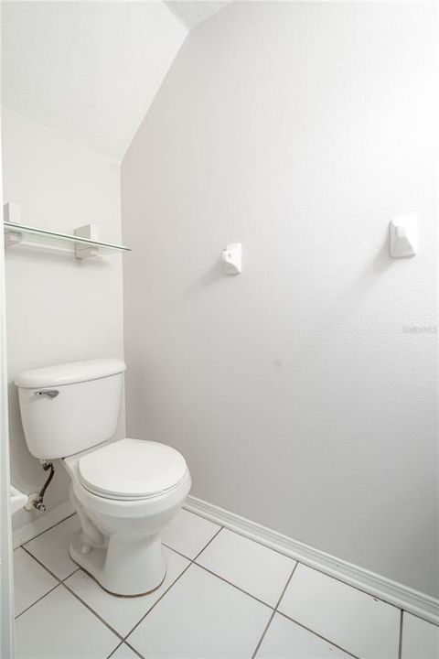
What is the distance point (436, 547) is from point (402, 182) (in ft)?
3.61

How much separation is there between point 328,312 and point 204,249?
22.9 inches

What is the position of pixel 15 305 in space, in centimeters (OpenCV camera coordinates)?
(-80, -10, 119)

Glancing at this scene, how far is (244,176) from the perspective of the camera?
1170 mm

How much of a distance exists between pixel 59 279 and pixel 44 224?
0.23m

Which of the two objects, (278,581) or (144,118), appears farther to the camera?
(144,118)

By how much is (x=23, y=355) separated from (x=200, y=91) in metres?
1.30

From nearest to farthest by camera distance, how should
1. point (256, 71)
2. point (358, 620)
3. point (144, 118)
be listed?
point (358, 620)
point (256, 71)
point (144, 118)

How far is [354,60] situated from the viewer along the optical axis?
940 mm

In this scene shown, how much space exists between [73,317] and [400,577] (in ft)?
5.14

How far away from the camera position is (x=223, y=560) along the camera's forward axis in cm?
115

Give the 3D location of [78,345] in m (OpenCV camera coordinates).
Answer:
(-0.66, 0.07, 1.40)

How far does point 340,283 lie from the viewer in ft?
3.31

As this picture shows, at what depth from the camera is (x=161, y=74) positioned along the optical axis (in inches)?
52.5

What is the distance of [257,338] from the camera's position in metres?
1.19

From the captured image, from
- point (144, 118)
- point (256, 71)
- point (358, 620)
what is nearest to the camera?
point (358, 620)

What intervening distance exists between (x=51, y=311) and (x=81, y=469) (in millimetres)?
665

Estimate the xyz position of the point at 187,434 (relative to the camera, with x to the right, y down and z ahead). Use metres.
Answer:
(-0.15, 0.49, 1.41)

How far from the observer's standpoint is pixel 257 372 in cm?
120

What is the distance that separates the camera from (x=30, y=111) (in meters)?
1.19

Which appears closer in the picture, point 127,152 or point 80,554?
point 80,554

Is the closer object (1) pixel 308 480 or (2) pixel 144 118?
(1) pixel 308 480

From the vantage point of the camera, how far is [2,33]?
1.01 m
